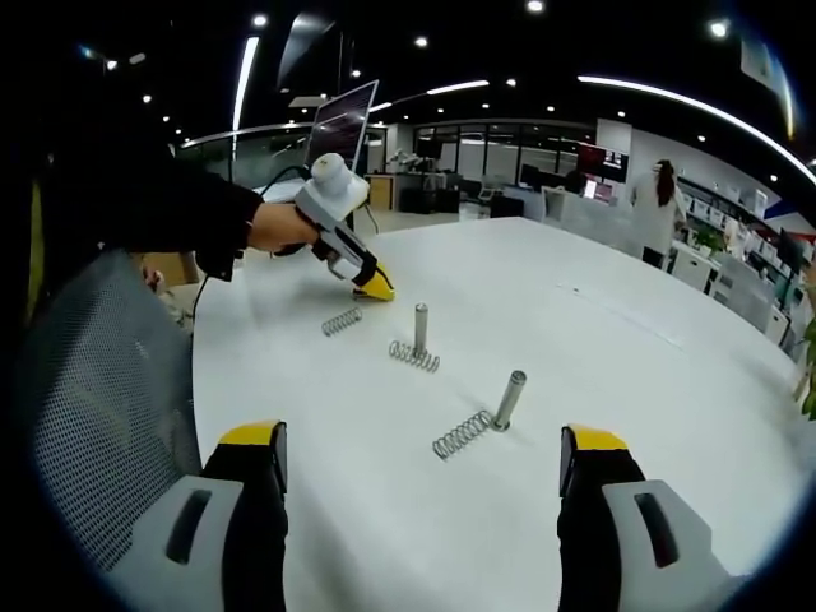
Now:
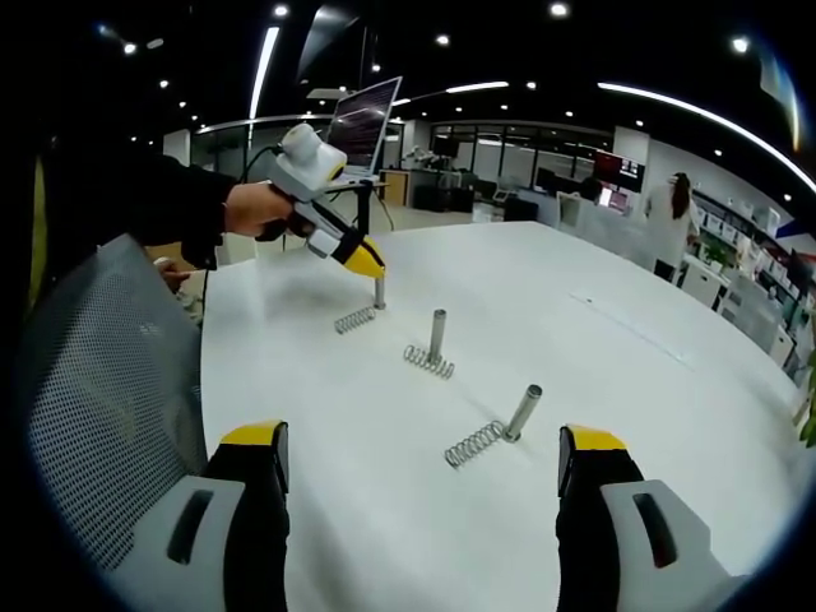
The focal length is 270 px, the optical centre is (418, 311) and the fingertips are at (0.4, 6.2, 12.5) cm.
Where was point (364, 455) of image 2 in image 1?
[353, 451]
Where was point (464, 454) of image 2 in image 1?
[453, 445]
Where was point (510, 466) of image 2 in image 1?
[500, 454]
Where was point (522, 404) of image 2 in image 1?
[507, 391]
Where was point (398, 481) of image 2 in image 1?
[388, 475]
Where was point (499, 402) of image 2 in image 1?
[485, 391]
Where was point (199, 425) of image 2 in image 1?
[194, 432]
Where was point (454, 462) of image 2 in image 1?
[443, 453]
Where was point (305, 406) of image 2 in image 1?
[297, 406]
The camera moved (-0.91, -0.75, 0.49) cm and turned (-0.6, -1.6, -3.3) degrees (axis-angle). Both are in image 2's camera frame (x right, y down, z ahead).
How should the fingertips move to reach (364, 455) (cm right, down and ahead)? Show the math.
Match in image 1: (353, 451)
Lens distortion: too large to triangulate
Depth ≈ 17.9 cm
Right of the camera ≈ -4.1 cm
Down from the camera ≈ 10.8 cm
Offset = (right, down, depth) - fingertips = (-4.1, 10.8, 17.9) - (0.4, 6.2, 12.5) = (-4.5, 4.6, 5.4) cm
Between the fingers? no
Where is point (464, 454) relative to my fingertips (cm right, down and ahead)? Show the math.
Match in image 1: (453, 445)
Lens distortion: too large to triangulate
Depth ≈ 18.6 cm
Right of the camera ≈ 3.6 cm
Down from the camera ≈ 11.0 cm
Offset = (right, down, depth) - fingertips = (3.6, 11.0, 18.6) - (0.4, 6.2, 12.5) = (3.2, 4.8, 6.1) cm
Between the fingers? no
